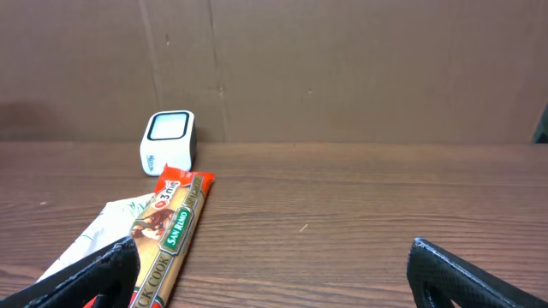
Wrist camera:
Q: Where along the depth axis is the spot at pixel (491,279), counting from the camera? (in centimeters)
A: 6.5 centimeters
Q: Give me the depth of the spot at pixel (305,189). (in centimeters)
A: 46.9 centimeters
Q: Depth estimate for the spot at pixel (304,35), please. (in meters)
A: 0.550 meters
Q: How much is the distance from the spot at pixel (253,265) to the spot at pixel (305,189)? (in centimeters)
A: 17.8 centimeters
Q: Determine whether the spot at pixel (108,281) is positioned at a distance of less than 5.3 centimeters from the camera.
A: nope
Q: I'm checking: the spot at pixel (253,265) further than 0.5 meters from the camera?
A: nope
